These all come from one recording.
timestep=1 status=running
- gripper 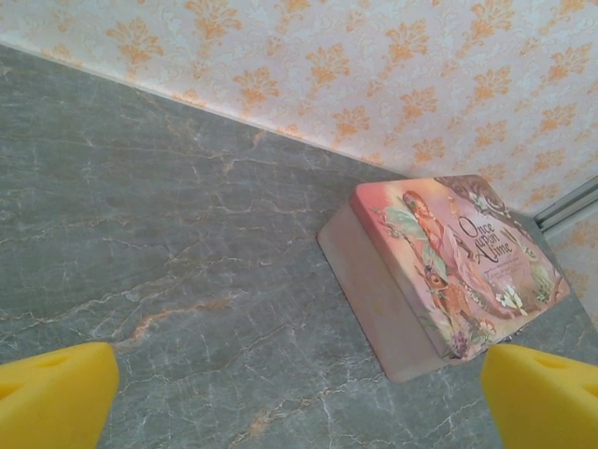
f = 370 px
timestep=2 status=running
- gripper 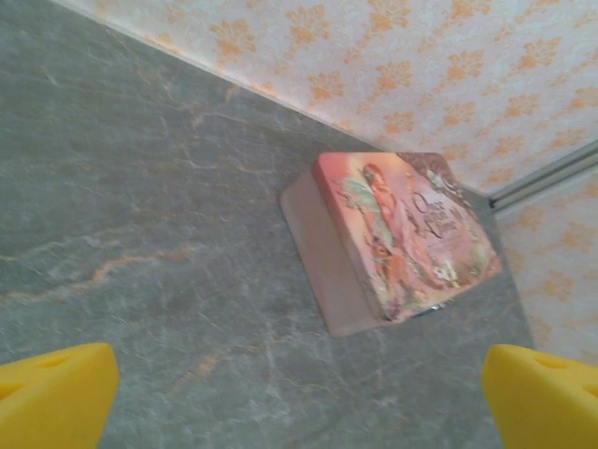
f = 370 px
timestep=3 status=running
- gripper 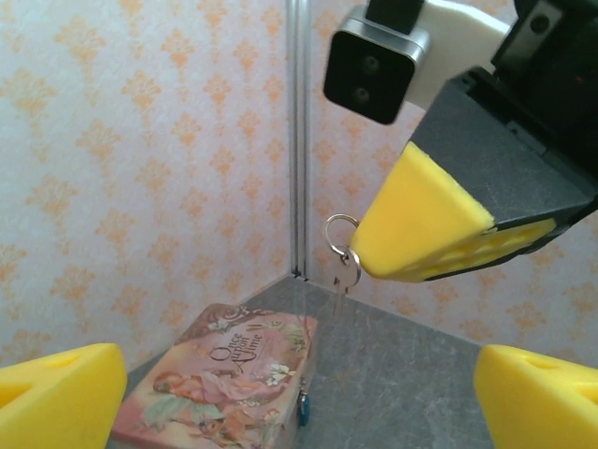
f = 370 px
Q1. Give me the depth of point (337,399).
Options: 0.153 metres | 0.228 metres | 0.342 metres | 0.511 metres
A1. 0.511 metres

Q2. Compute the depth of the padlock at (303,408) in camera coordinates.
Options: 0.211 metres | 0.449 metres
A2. 0.449 metres

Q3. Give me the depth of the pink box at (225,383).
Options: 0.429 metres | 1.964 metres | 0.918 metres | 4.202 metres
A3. 0.429 metres

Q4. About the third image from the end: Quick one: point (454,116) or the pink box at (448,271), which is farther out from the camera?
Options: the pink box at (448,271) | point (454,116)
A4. point (454,116)

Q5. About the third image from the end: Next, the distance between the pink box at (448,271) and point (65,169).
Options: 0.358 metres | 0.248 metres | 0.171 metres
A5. 0.358 metres

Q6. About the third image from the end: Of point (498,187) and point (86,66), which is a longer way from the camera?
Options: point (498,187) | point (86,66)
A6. point (498,187)

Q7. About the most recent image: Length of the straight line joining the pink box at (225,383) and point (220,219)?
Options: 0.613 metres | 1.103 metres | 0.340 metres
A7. 0.340 metres

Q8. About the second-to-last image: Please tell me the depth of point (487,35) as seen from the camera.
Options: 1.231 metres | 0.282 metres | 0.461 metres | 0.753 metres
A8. 0.461 metres

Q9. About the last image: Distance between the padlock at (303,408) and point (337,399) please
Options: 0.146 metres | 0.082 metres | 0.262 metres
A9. 0.082 metres

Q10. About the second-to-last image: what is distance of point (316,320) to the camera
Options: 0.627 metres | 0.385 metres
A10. 0.385 metres

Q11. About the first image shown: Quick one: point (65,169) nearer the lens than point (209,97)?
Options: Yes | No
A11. Yes

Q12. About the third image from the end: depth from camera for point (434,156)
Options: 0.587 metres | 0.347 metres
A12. 0.587 metres

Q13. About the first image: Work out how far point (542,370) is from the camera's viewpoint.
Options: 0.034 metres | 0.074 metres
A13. 0.074 metres

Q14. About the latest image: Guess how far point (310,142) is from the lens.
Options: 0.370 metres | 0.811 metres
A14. 0.811 metres

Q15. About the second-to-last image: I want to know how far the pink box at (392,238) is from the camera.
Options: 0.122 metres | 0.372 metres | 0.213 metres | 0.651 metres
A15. 0.372 metres

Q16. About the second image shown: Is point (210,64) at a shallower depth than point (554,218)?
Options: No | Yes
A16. Yes

